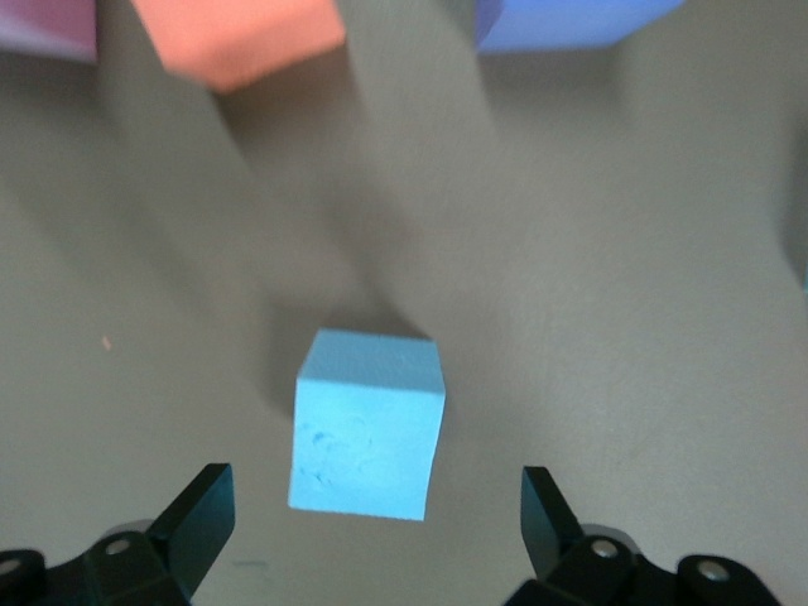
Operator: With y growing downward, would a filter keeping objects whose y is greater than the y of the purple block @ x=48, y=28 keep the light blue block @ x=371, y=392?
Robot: yes
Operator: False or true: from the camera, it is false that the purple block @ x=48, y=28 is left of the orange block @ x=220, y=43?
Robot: false
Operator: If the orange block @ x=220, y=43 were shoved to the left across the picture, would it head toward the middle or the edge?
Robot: the edge
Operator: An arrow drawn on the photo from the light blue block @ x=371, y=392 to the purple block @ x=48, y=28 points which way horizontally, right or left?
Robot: left
